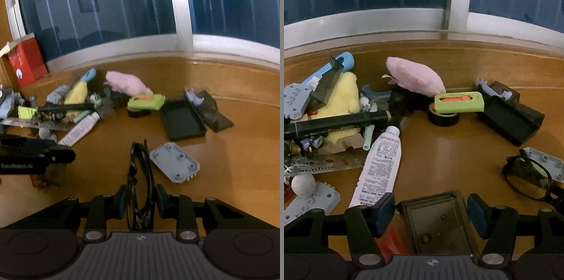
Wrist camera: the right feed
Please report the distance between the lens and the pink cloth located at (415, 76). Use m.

approximately 0.273 metres

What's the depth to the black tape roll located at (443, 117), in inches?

approximately 11.4 inches

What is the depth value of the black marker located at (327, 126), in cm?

approximately 20.9 centimetres

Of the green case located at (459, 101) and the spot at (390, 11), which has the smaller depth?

the green case located at (459, 101)

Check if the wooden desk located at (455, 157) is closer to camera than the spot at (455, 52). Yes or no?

yes

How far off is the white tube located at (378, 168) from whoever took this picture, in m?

approximately 0.221 metres

